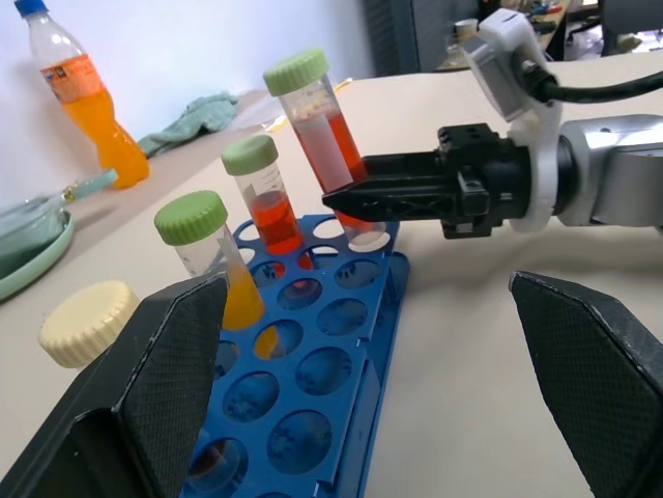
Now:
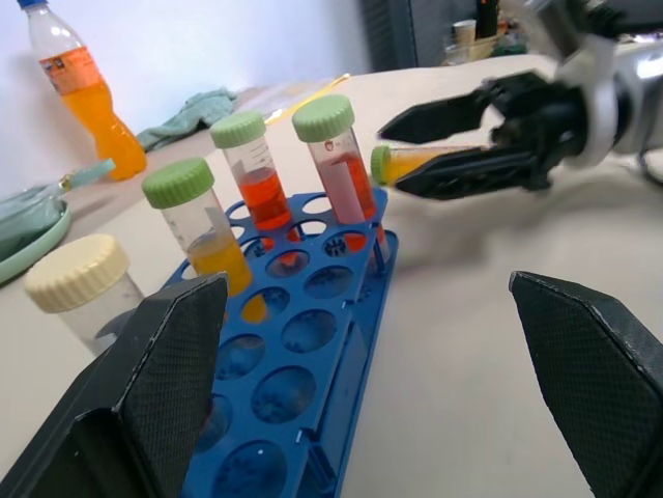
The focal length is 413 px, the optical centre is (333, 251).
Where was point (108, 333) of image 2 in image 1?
hidden
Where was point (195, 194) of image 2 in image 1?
[209, 232]
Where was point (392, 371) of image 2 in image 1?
[404, 407]
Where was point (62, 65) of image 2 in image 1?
[64, 74]
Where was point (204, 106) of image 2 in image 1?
[206, 111]
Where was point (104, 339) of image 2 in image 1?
hidden
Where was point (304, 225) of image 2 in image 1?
[315, 250]
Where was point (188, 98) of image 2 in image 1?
[189, 102]
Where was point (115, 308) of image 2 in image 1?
hidden
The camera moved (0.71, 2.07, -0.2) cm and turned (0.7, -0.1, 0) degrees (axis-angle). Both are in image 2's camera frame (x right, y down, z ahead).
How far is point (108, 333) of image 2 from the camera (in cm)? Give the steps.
In image 1: hidden, so can't triangulate
Depth: about 16.3 cm
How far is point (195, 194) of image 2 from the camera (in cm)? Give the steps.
In image 1: (209, 232)
Lens distortion: small
Corrected for the turn = (209, 232) rotated by (-0.7, 0.1, 0) degrees = (210, 237)
Parallax in y = 237 - 194 = 43 px
Pixels from centre = 237 - 251 = -14 px
Depth = (focal length * move down - pixels from centre * move ahead) / parallax = (413 * 2.07 - (-14) * (-0.2)) / 43 = (854.91 - 2.8) / 43 = 852.11 / 43 = 19.8 cm
